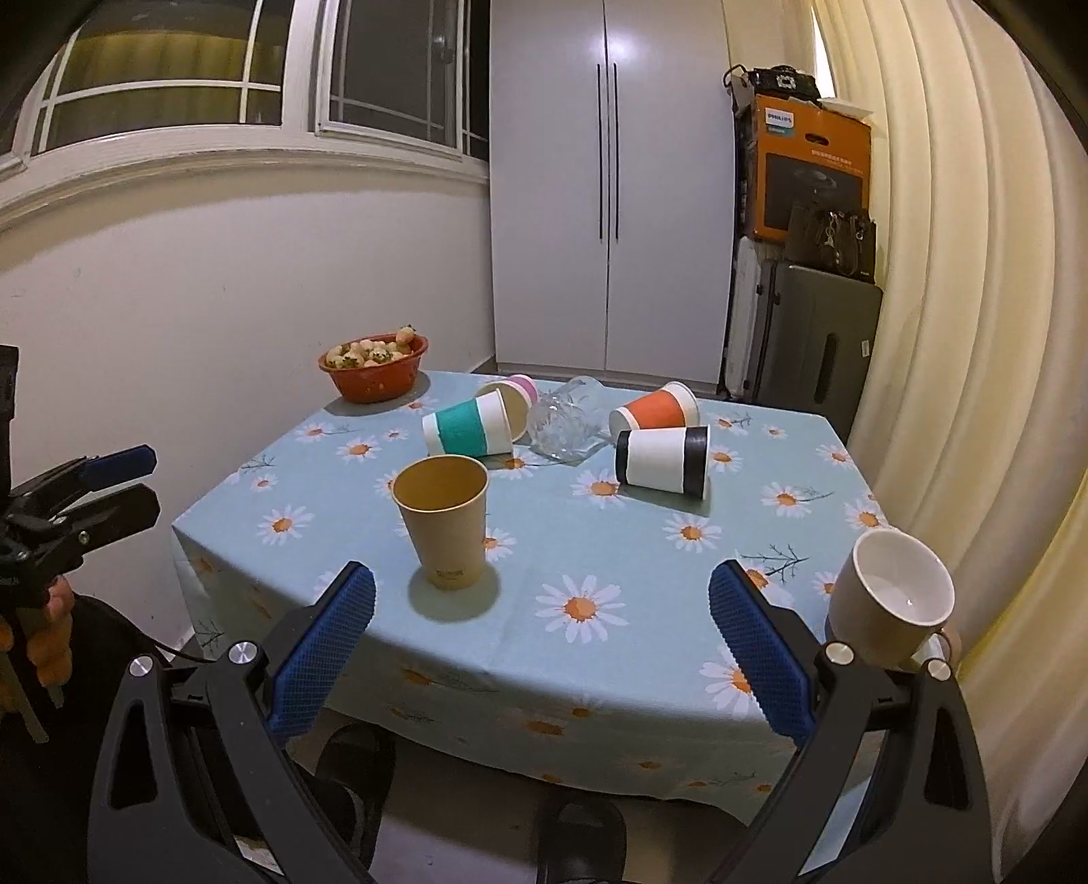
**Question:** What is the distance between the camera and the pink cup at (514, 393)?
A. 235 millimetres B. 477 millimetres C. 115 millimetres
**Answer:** B

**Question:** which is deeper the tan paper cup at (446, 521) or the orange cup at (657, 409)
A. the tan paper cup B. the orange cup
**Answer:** B

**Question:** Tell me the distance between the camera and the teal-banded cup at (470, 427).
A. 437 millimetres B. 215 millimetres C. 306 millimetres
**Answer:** A

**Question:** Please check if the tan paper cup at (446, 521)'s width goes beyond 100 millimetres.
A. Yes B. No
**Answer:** B

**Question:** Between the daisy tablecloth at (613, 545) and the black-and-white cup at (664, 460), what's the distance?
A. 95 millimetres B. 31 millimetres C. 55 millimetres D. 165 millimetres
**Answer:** A

